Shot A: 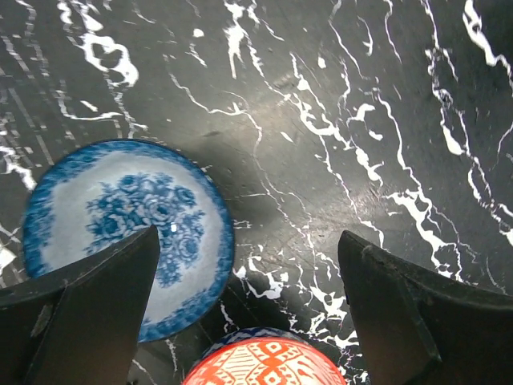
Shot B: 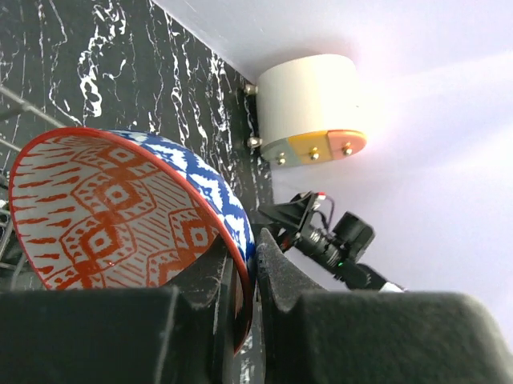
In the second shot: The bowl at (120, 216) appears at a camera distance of 6.5 inches.
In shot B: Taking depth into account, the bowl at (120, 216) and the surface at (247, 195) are 20.0 inches apart.
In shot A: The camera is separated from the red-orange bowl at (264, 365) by 7.3 inches.
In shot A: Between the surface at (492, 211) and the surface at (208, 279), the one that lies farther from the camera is the surface at (492, 211).
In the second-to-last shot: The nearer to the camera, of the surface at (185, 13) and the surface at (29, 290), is the surface at (29, 290).
